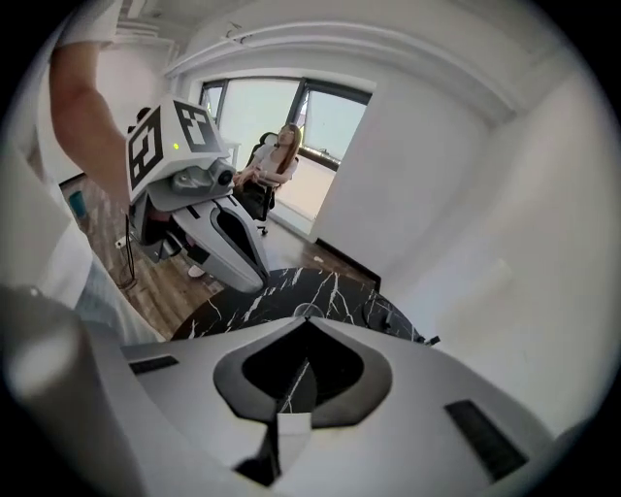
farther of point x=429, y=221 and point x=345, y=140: Point x=345, y=140.
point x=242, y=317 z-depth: 0.32 m.
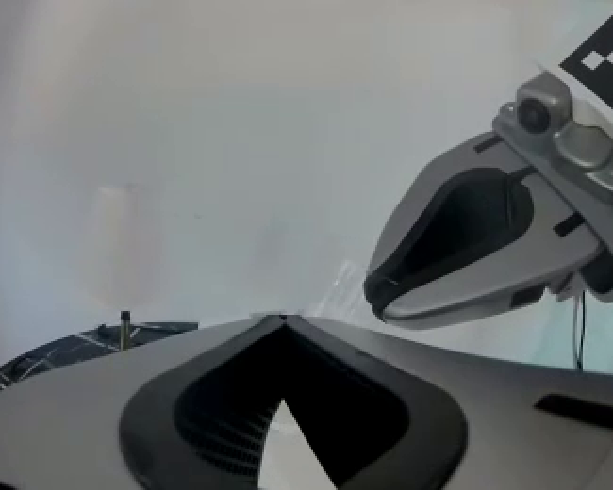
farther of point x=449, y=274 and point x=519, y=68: Point x=519, y=68.
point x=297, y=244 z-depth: 0.76 m.
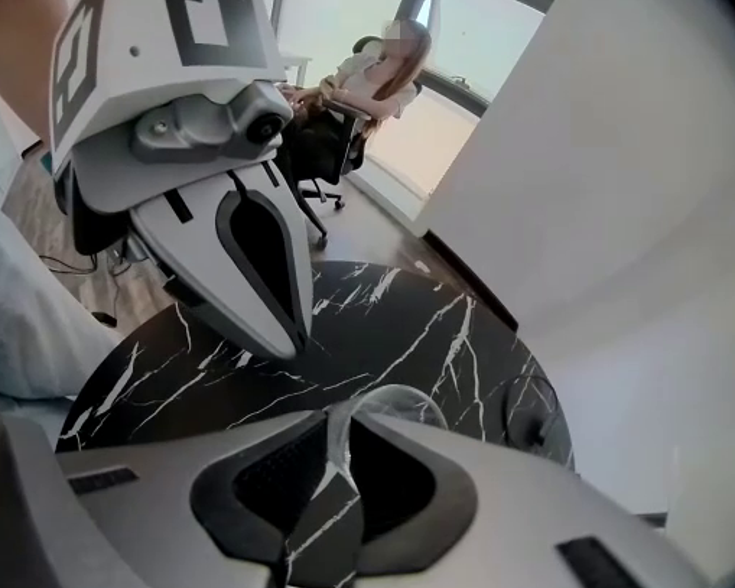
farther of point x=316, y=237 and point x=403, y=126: Point x=403, y=126.
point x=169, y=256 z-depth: 0.06 m.
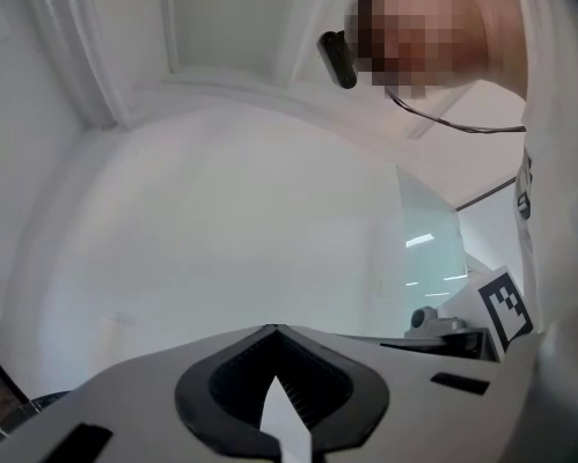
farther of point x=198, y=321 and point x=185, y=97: Point x=185, y=97.
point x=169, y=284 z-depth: 0.64 m.
